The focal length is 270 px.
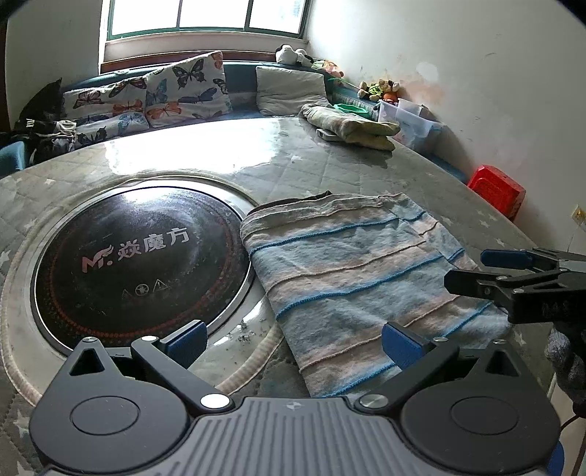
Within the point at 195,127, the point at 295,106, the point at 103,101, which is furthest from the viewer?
the point at 295,106

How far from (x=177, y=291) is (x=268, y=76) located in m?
2.041

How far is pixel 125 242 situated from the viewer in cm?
22.9

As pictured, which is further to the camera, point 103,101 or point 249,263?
point 103,101

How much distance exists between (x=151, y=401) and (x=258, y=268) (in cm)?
16.0

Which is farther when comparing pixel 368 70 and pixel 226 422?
pixel 368 70

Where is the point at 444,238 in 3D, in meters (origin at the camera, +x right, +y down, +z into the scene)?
(0.152, -0.019, 0.249)

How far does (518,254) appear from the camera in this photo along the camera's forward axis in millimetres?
207

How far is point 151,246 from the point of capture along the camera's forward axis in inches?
9.10

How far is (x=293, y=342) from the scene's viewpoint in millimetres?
167

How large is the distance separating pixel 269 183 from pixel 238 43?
2627mm

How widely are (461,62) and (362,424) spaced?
2091 millimetres

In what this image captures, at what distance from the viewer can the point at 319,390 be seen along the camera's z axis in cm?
14.6

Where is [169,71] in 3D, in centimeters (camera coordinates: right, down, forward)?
(-81.5, -119.0, 130.7)

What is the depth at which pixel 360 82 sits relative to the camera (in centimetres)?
199.8

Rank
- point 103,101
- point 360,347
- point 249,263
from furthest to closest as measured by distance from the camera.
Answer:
1. point 103,101
2. point 249,263
3. point 360,347

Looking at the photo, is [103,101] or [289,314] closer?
[289,314]

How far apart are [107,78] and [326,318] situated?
198.6 centimetres

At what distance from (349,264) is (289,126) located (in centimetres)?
43.0

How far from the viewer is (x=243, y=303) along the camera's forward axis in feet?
0.677

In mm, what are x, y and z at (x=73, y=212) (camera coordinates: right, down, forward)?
(-270, -54, 243)

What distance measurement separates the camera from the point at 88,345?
2.94 inches

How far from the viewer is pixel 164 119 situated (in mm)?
1371
